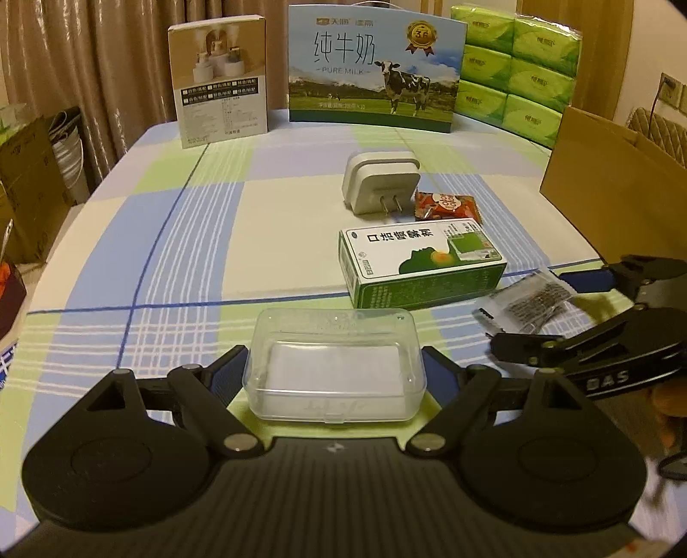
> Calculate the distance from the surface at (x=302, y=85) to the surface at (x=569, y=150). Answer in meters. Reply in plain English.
Roughly 0.388 meters in a straight line.
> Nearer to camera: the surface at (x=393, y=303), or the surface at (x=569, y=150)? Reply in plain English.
The surface at (x=393, y=303) is nearer the lens.
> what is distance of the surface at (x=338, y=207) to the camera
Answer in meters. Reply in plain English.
0.301 meters or so.
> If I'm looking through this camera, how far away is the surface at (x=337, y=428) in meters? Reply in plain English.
About 0.152 meters from the camera.
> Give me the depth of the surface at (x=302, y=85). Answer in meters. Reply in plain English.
It's about 0.434 meters away.
